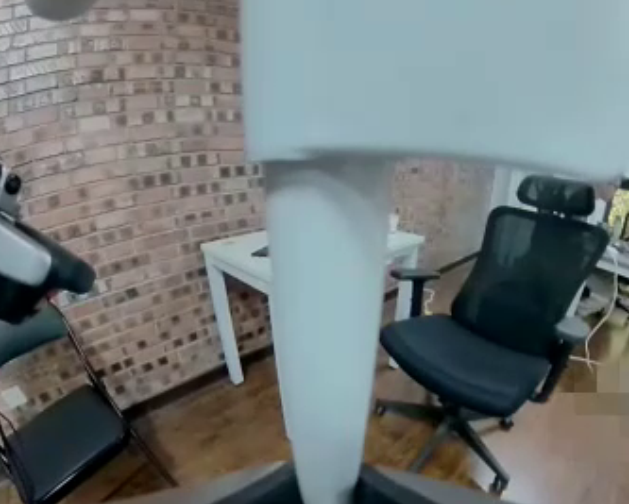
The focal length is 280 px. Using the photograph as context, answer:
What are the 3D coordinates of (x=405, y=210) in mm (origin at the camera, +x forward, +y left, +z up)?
(2176, -694, 336)

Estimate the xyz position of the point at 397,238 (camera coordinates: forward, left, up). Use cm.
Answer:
(124.3, -36.5, 6.6)

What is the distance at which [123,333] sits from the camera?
1087 mm

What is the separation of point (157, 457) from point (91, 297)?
72.9 centimetres

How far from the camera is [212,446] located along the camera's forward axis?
0.998 m

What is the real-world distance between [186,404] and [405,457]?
1088 millimetres

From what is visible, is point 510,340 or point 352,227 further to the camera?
point 510,340

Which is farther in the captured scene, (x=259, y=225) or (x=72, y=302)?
(x=259, y=225)

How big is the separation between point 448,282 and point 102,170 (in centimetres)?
279.8

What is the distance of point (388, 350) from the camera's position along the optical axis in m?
0.880

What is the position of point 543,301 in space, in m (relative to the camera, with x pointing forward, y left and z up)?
(0.858, -0.839, -0.142)

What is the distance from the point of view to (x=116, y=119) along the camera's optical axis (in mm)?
955

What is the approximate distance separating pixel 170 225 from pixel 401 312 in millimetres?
1150

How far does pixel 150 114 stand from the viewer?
1.030 meters

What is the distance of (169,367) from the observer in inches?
48.78

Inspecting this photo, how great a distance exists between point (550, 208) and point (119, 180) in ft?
5.735

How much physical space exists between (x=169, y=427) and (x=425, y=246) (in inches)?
93.47

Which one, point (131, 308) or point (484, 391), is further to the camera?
point (131, 308)

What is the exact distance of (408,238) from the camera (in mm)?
1259

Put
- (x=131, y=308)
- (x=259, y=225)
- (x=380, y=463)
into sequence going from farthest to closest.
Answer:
(x=259, y=225)
(x=131, y=308)
(x=380, y=463)

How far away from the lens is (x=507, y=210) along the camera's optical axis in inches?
44.98

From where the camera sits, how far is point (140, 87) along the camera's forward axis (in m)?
0.983

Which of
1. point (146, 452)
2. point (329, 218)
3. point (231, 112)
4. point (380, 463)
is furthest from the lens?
point (231, 112)
